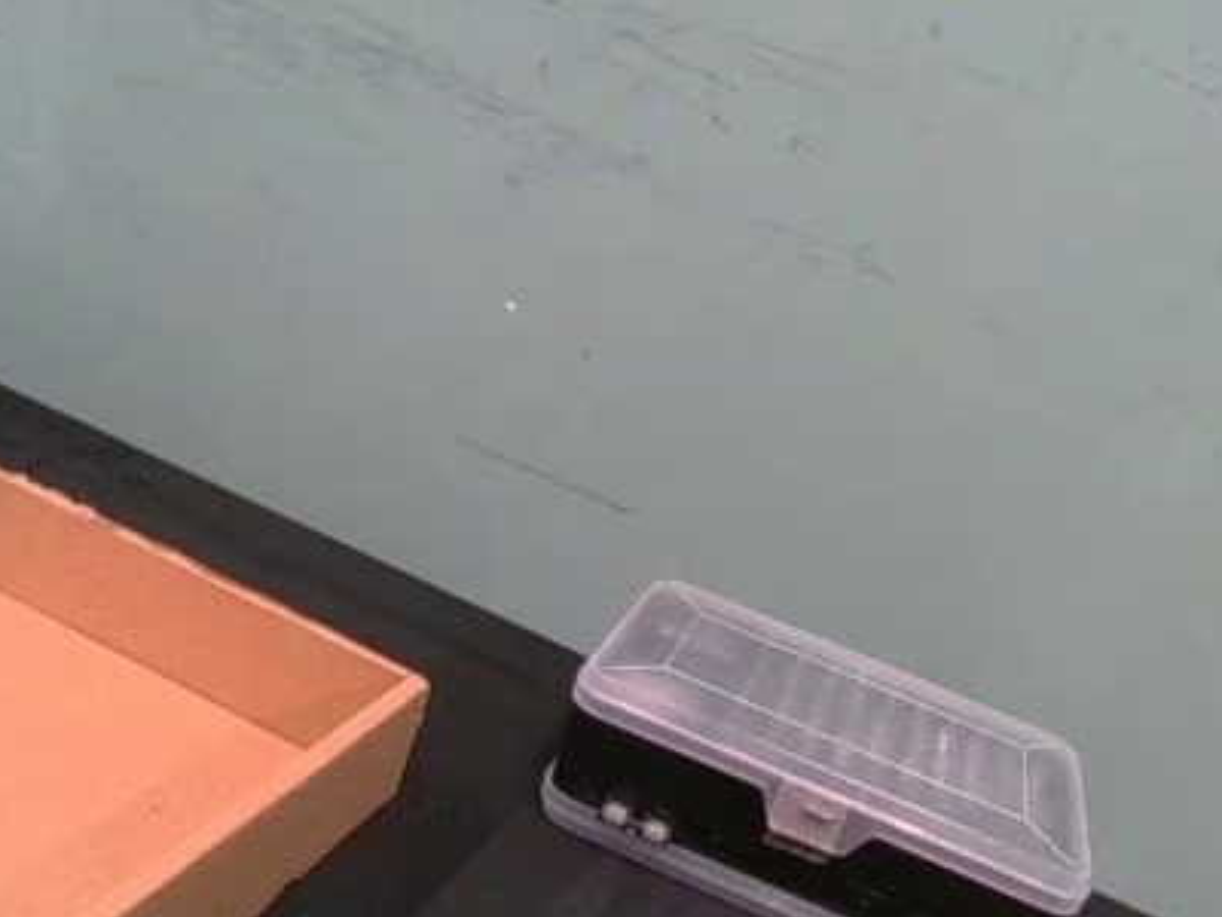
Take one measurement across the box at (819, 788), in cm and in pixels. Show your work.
Physical span: about 15.1 cm
Edges: (576, 687), (1083, 898)
Span in pixels = sqrt((1083 - 576)^2 + (898 - 687)^2) = 549 px
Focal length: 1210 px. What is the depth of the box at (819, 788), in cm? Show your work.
Depth = focal length * physical span / span in pixels = 1210 * 15.1 / 549 = 33.3 cm
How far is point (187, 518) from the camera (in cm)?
44.5
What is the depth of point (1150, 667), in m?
0.644
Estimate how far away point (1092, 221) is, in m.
0.582
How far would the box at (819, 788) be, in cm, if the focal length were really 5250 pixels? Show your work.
Depth = focal length * physical span / span in pixels = 5250 * 15.1 / 549 = 144.4 cm
